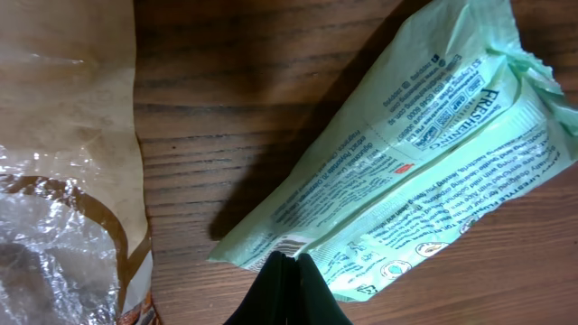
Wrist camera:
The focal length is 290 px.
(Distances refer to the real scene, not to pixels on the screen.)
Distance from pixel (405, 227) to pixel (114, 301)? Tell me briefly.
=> Looks like 11.9 cm.
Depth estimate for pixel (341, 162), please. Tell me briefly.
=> Around 8.2 cm.
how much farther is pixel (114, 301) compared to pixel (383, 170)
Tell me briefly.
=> 3.5 cm, approximately.
